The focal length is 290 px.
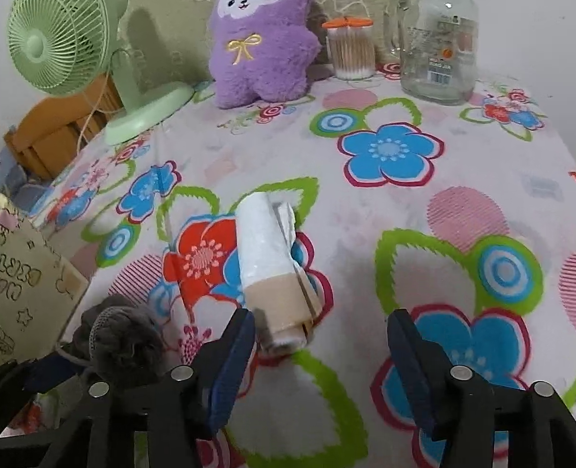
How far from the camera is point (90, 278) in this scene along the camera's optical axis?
20.1 cm

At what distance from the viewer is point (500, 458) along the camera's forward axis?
0.070 metres

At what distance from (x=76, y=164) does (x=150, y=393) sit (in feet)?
1.619

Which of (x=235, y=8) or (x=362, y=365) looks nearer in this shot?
(x=362, y=365)

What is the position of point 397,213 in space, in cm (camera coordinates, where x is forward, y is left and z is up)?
(16.9, -6.6, 1.3)

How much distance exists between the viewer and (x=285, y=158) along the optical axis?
23.4 cm

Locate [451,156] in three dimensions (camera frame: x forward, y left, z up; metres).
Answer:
(0.193, -0.122, 0.060)

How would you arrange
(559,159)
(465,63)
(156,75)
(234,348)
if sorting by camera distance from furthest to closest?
1. (156,75)
2. (465,63)
3. (559,159)
4. (234,348)

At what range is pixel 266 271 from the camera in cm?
14.4

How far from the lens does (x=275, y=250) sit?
0.153 meters

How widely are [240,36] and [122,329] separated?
30.8cm

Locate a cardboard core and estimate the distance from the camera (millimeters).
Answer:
(271,267), 145 millimeters

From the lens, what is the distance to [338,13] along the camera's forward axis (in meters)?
0.320

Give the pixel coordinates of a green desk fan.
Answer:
(65, 33)

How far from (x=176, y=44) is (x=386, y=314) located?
21.32 inches

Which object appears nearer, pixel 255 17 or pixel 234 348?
pixel 234 348

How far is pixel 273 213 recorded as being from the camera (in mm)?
177

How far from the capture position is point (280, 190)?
0.208 m

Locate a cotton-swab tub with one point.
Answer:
[350, 48]

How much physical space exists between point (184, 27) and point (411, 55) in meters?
0.386

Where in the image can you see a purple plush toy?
(261, 33)
